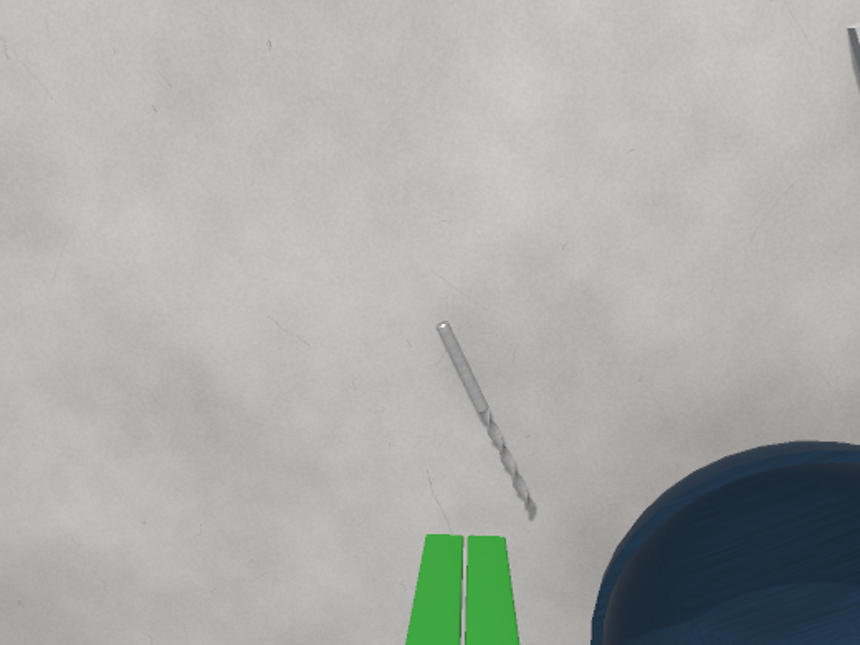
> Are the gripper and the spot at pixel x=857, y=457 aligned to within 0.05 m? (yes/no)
no
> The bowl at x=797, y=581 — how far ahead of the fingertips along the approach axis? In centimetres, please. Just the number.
7.0
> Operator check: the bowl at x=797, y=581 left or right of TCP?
right
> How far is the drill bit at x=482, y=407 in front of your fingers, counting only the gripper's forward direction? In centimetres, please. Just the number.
7.5
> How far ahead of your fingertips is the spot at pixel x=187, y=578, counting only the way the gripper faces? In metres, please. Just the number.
0.081
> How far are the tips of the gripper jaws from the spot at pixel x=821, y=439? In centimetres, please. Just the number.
11.9
